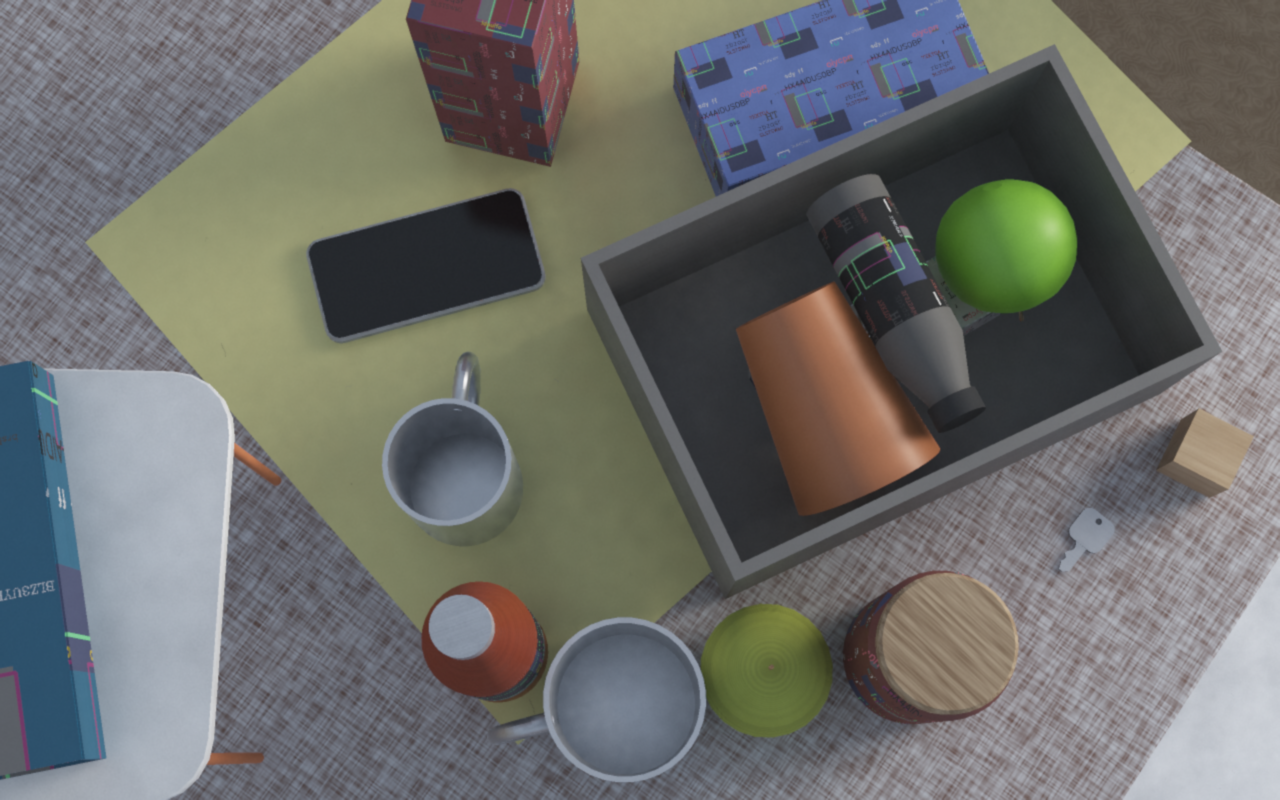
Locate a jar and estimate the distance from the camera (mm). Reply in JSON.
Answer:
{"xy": [931, 649], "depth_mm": 927}

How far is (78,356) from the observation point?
1107mm

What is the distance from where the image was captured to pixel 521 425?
109.7 centimetres

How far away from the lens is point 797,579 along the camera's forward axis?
1080 millimetres

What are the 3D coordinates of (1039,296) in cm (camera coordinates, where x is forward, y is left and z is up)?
(101.2, -22.8, 5.9)

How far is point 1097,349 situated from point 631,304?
0.29m

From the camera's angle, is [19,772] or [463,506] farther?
[463,506]

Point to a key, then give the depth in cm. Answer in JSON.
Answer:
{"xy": [1086, 536], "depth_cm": 108.1}

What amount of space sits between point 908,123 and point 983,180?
0.439 feet

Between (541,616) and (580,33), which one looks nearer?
(541,616)

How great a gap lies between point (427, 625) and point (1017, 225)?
15.53 inches

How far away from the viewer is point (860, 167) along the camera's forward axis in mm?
1053

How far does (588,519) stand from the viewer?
1.09m

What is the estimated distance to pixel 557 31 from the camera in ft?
3.32

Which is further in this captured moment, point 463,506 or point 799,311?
point 463,506

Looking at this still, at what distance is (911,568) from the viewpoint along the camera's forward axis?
1.08m

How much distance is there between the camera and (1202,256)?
1119mm

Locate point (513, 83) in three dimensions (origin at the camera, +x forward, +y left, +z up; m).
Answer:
(0.997, 0.071, 0.178)

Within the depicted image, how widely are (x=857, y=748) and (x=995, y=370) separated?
0.25 meters
